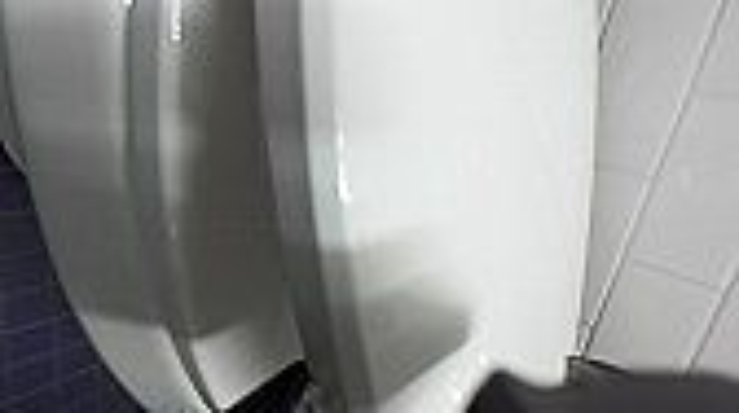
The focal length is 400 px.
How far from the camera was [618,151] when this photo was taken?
401 millimetres

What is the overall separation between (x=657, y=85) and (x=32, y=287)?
75.8cm

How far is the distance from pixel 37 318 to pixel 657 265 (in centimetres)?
73.7

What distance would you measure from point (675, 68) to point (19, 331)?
816 mm

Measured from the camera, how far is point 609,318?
41.3 centimetres

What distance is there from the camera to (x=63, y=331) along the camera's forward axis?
54.3cm

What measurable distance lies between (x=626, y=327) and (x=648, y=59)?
0.900 ft

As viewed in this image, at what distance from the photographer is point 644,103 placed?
0.396m

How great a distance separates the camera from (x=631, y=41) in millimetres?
397

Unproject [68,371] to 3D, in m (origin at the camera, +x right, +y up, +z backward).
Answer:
(-0.426, -0.221, -0.564)

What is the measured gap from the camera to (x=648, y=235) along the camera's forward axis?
395mm

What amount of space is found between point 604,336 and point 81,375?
703 millimetres

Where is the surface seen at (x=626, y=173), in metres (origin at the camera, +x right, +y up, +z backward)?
(0.268, 0.045, -0.399)

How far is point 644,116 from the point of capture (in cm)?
39.6

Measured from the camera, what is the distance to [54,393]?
559 millimetres

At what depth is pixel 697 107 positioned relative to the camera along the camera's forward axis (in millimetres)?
398

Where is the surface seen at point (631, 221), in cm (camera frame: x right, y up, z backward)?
(27.1, -0.4, -39.8)
